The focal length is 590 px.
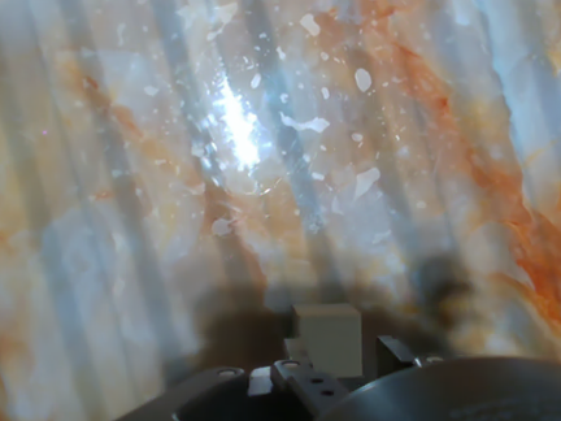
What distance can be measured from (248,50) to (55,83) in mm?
101

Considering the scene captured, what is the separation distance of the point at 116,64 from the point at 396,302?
0.191m

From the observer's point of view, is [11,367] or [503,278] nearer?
[11,367]

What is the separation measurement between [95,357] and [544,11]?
0.966 ft

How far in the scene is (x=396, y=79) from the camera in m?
0.311

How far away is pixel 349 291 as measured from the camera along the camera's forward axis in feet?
1.016

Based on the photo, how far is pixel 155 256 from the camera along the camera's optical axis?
30.1 cm

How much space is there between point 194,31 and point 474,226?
0.583ft

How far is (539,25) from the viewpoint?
316mm

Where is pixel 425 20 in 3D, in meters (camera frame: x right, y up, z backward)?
(0.075, 0.098, -0.311)

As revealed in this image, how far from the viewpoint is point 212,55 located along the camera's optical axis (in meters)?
0.303

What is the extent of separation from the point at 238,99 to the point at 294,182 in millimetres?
52

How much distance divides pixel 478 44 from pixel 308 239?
0.134 meters

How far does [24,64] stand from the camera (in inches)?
11.65

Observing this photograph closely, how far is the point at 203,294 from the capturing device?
0.994 ft

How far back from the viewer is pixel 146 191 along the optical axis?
30.1cm

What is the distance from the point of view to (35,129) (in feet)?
0.973

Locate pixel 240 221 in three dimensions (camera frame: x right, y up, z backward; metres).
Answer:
(-0.021, -0.006, -0.305)

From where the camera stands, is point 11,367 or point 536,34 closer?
point 11,367

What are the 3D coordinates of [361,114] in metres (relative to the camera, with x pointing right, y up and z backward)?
(0.042, 0.050, -0.309)
